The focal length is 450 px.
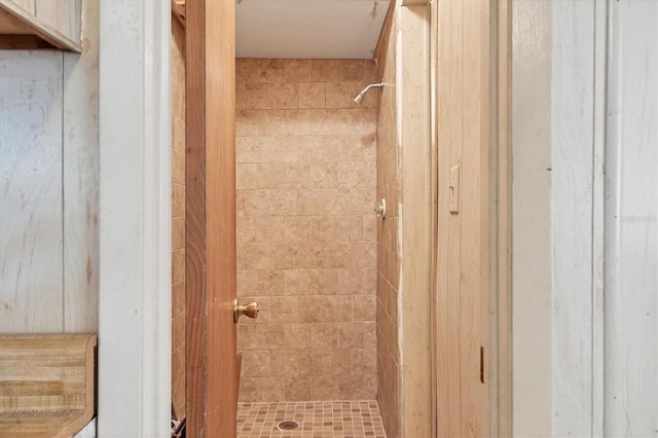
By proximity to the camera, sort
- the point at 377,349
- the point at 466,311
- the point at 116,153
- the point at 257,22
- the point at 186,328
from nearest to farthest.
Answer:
the point at 116,153, the point at 186,328, the point at 466,311, the point at 257,22, the point at 377,349

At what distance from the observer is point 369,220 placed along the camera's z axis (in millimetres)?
3174

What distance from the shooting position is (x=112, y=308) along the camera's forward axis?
667 millimetres

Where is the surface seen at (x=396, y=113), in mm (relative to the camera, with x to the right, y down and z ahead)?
(311, -487, 2100)

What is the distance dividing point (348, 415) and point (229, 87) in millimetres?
2325

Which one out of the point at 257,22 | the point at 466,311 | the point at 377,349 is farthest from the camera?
the point at 377,349

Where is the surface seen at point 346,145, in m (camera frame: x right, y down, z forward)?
(0.13, -0.51, 3.18)

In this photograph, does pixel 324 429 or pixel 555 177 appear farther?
pixel 324 429

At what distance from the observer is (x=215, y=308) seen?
1120mm

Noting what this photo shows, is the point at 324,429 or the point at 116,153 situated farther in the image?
the point at 324,429

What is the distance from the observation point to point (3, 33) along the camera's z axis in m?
0.69

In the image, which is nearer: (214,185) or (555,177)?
(555,177)

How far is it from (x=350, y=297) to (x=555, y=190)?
2.57 meters

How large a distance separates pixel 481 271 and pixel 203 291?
0.59m

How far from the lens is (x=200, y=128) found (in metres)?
1.01

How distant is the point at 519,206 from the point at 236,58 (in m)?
2.79

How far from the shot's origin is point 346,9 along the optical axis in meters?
2.42

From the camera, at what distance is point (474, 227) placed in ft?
3.77

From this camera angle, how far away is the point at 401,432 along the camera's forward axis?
6.43 feet

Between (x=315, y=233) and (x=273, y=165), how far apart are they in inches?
22.1

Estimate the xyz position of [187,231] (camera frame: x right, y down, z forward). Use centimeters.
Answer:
(-31, 3, 100)

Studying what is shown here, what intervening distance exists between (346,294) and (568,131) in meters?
2.59

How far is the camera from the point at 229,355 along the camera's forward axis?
4.42 feet
